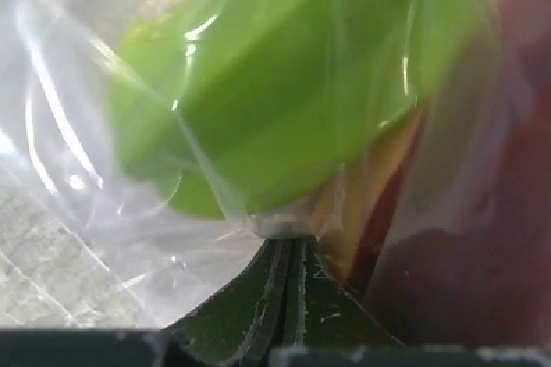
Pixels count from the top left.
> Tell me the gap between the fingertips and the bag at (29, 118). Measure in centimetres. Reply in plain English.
Straight-line range from the fingertips to the bag at (29, 118): 8.4 cm.
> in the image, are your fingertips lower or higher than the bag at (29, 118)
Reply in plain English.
In the image, the fingertips appear lower than the bag at (29, 118).
